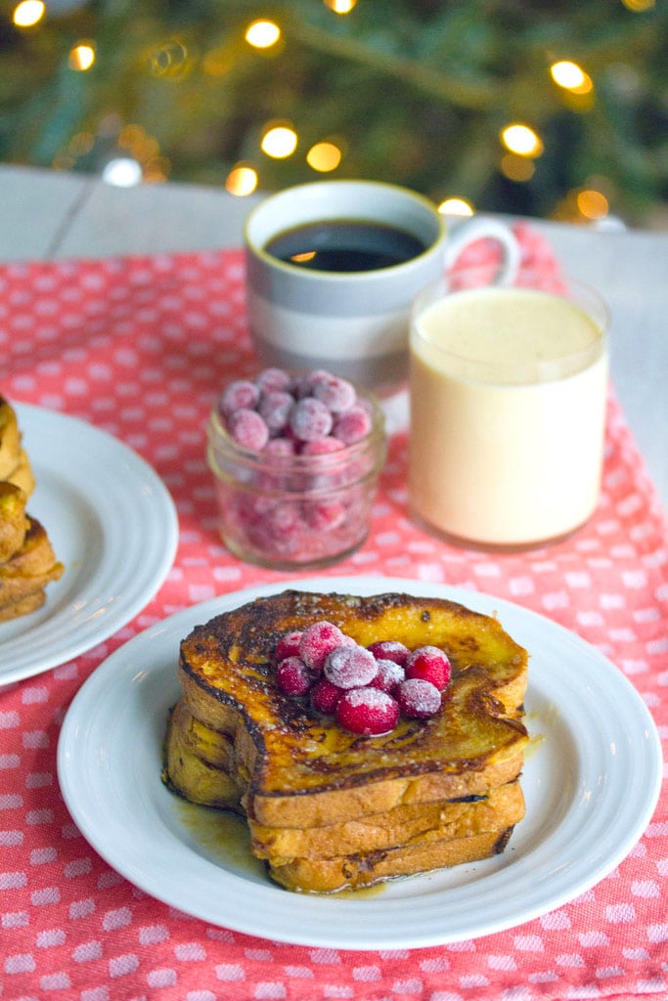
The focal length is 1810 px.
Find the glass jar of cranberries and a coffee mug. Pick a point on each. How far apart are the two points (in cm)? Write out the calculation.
Glass jar of cranberries: at (295, 466), depth ≈ 70.8 cm
Coffee mug: at (348, 275), depth ≈ 76.7 cm
Gap across the image ≈ 8.5 cm
Depth gap = 76.7 - 70.8 = 5.9 cm
Straight-line distance = √(gap across the image² + depth gap²) = √(8.5² + 5.9²) = 10.3 cm
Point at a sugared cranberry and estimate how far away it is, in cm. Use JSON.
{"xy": [368, 712], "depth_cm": 57.0}
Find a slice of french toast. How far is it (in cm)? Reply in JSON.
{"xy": [373, 831], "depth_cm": 56.7}
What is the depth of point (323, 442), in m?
0.708
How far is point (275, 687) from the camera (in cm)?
59.5
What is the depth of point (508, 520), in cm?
73.9
